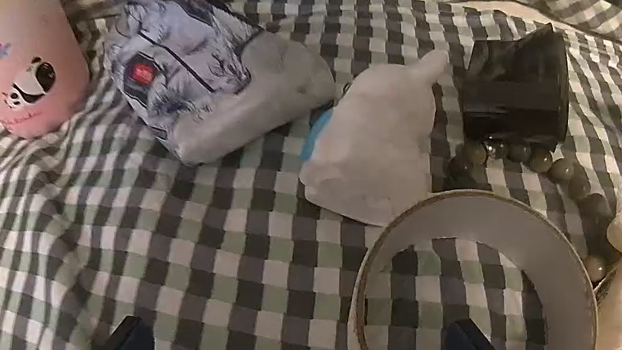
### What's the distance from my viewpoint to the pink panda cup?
139 millimetres

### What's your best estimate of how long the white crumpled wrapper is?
60 millimetres

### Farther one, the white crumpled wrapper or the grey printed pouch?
the grey printed pouch

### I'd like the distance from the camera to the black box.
130 millimetres

